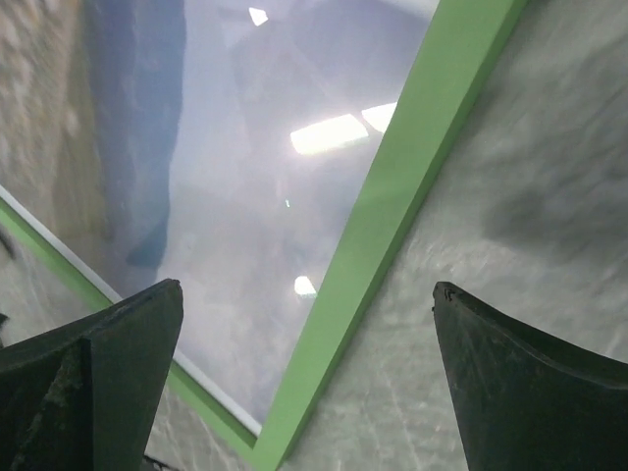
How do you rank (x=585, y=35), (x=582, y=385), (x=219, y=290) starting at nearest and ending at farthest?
(x=582, y=385)
(x=585, y=35)
(x=219, y=290)

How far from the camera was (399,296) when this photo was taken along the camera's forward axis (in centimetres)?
20.0

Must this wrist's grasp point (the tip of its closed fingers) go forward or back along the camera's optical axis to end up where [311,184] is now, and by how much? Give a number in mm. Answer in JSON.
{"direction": "forward", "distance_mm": 54}

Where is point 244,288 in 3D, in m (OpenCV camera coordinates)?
(-0.040, 0.031, 0.250)

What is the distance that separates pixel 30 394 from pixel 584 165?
0.524 feet

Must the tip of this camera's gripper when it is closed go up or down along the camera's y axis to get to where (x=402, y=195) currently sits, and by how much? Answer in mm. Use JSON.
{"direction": "up", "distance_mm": 34}

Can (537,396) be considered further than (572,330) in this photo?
No

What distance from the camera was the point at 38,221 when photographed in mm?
383

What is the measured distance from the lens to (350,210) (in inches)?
7.69

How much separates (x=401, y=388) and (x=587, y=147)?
0.474 ft

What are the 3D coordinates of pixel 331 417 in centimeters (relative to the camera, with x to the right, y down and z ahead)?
(1.1, 11.3, 26.4)

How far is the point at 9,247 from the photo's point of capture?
492mm

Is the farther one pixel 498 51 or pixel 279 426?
pixel 279 426

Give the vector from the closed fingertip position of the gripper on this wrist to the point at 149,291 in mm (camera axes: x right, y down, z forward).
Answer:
(-46, -1, -23)

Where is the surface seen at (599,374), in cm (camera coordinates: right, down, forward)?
(4.6, 2.2, 6.7)

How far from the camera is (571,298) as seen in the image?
155 mm

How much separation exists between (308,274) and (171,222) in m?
0.104

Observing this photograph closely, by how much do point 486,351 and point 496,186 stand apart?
0.078 metres

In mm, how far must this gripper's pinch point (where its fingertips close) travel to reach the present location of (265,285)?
93

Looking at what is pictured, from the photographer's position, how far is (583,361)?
7.7 centimetres

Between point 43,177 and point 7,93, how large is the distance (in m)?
0.068

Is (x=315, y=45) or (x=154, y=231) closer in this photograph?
(x=315, y=45)

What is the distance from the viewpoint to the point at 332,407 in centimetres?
25.9

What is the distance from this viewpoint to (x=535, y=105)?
0.457 feet

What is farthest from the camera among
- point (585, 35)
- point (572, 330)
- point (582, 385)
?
point (572, 330)

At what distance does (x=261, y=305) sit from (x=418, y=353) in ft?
0.304

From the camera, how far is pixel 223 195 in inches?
9.12
